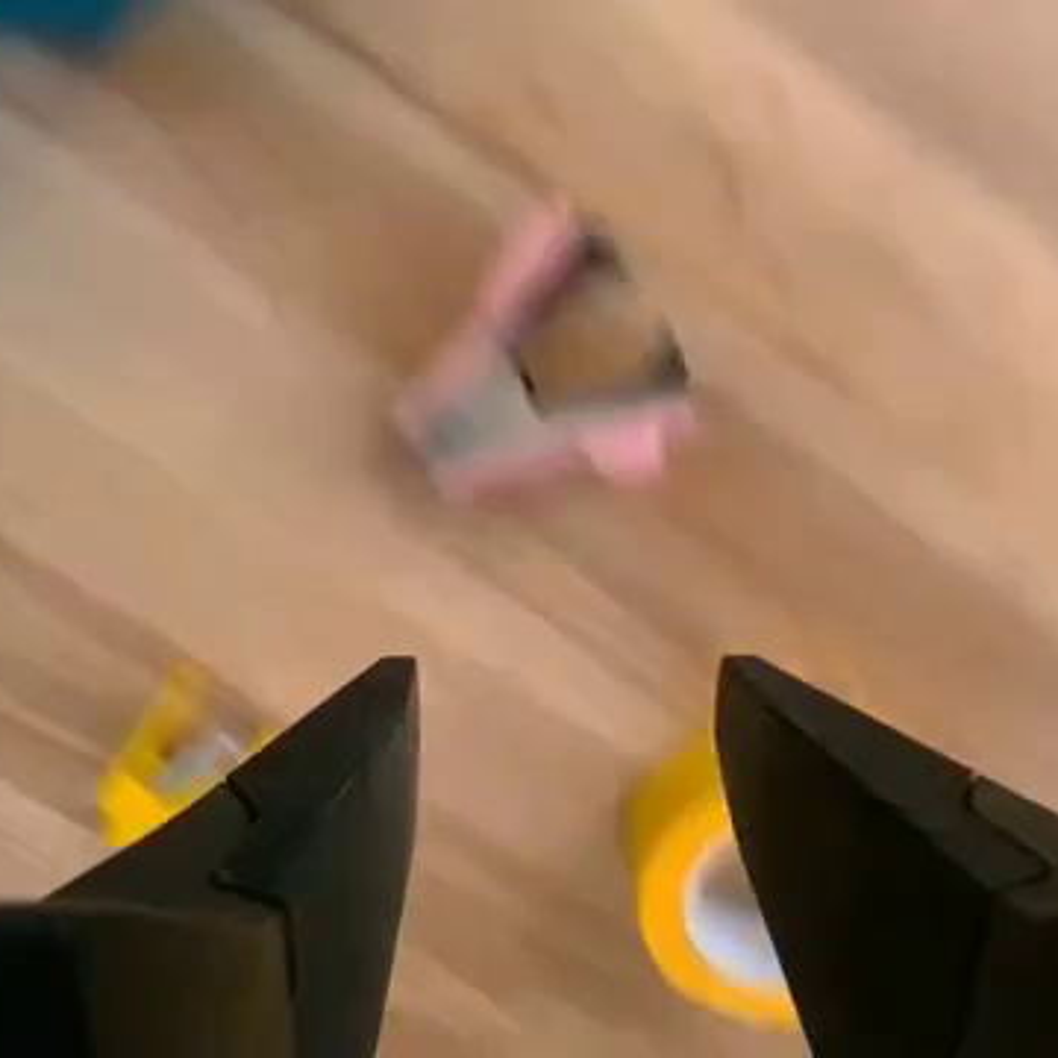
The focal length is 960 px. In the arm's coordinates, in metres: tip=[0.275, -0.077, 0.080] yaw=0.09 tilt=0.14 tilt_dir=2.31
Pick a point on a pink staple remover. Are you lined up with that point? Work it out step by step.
Pink staple remover: at (498, 421)
Spot straight below the gripper: (580, 508)
Error right in the picture: about -0.017 m
Error up in the picture: about 0.019 m
Picture right, in the arm's axes = (cos(yaw), sin(yaw)) = (cos(0.09), sin(0.09)) = (0.996, 0.090)
Picture up, in the arm's axes = (-sin(yaw), cos(yaw)) = (-0.090, 0.996)
Move = error right * picture right + error up * picture up = -0.017 * (0.996, 0.090) + 0.019 * (-0.090, 0.996) = (-0.019, 0.017) m
New position = tip + move = (0.275, -0.077) + (-0.019, 0.017) = (0.256, -0.060) m
Distance to move = sqrt((-0.019)^2 + 0.017^2) = 0.025 m
Lined up (within 0.02 m)? 0.025 >= 0.02, so no
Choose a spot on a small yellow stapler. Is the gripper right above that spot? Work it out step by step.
Small yellow stapler: at (168, 771)
Spot straight below the gripper: (580, 508)
Error right in the picture: about -0.092 m
Error up in the picture: about -0.063 m
Picture right, in the arm's axes = (cos(yaw), sin(yaw)) = (cos(0.09), sin(0.09)) = (0.996, 0.090)
Picture up, in the arm's axes = (-sin(yaw), cos(yaw)) = (-0.090, 0.996)
Move = error right * picture right + error up * picture up = -0.092 * (0.996, 0.090) + (-0.063) * (-0.090, 0.996) = (-0.086, -0.071) m
New position = tip + move = (0.275, -0.077) + (-0.086, -0.071) = (0.189, -0.148) m
Distance to move = sqrt((-0.086)^2 + (-0.071)^2) = 0.112 m
Lined up (within 0.02 m)? 0.112 >= 0.02, so no
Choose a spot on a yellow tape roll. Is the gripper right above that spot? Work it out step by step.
Yellow tape roll: at (706, 880)
Spot straight below the gripper: (580, 508)
Error right in the picture: about 0.031 m
Error up in the picture: about -0.086 m
Picture right, in the arm's axes = (cos(yaw), sin(yaw)) = (cos(0.09), sin(0.09)) = (0.996, 0.090)
Picture up, in the arm's axes = (-sin(yaw), cos(yaw)) = (-0.090, 0.996)
Move = error right * picture right + error up * picture up = 0.031 * (0.996, 0.090) + (-0.086) * (-0.090, 0.996) = (0.039, -0.083) m
New position = tip + move = (0.275, -0.077) + (0.039, -0.083) = (0.314, -0.160) m
Distance to move = sqrt(0.039^2 + (-0.083)^2) = 0.092 m
Lined up (within 0.02 m)? 0.092 >= 0.02, so no
